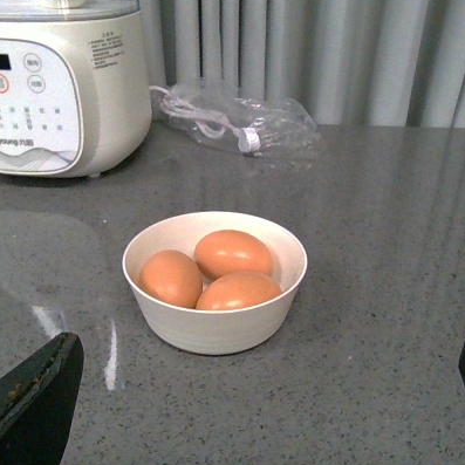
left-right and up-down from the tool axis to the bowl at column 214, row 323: Left: 0.5 in / down: 4.0 in
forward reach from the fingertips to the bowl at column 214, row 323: 5.0 in
